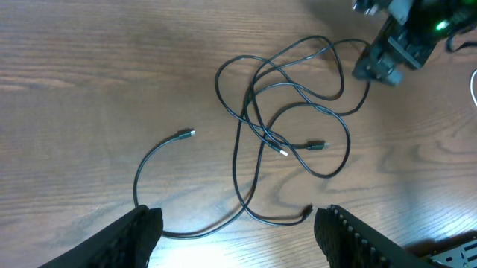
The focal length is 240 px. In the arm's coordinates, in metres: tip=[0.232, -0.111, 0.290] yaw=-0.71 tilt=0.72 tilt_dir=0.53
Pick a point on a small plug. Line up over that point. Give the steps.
Small plug: pixel (315, 145)
Spot straight below the gripper: (186, 195)
Gap right in the image ≈ 0.226 m
Gap up in the image ≈ 0.088 m
Image right, in the arm's axes = (cos(yaw), sin(yaw)) = (cos(-0.71), sin(-0.71)) = (0.758, -0.652)
Image up, in the arm's axes = (-sin(yaw), cos(yaw)) = (0.652, 0.758)
Move = gap right × image right + gap up × image up = 0.226 × (0.758, -0.652) + 0.088 × (0.652, 0.758) = (0.229, -0.081) m
Goal = tip + move = (0.232, -0.111) + (0.229, -0.081) = (0.461, -0.192) m
Distance to move = √(0.229² + (-0.081)²) = 0.243 m
Already lined up (within 0.02 m)? 0.243 ≥ 0.02, so no
